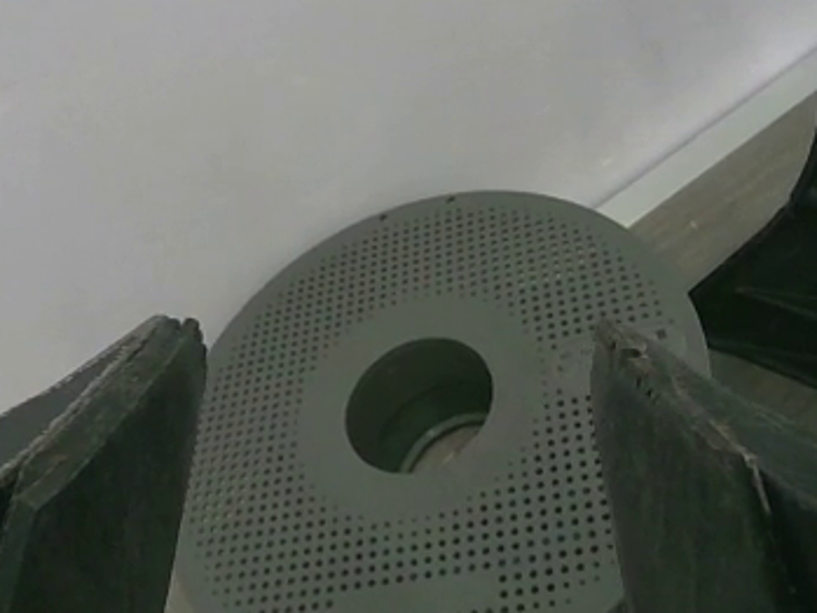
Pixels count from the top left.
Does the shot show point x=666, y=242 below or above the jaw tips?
Above

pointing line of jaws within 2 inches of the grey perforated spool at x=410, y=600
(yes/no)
No

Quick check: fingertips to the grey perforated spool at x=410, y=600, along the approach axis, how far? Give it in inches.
0.4 inches

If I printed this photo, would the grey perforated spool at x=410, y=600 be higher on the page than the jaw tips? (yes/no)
No

